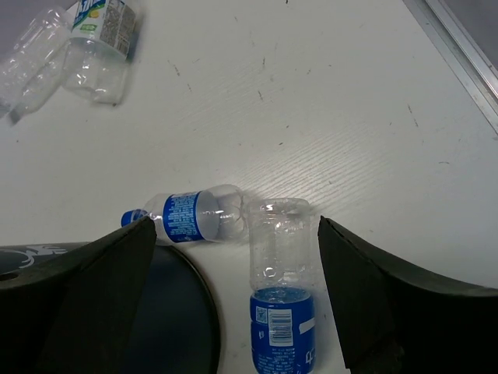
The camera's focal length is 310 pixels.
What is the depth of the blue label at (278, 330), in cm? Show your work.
Physical size ≈ 5.8 cm
Edges: (251, 330), (313, 330)
Apparent size = 313 - 251 = 62 px
Depth = focal length · physical size / apparent size = 310 · 5.8 / 62 = 29.0 cm
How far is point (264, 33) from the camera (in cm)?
38.7
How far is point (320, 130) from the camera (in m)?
0.347
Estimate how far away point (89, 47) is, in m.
0.409
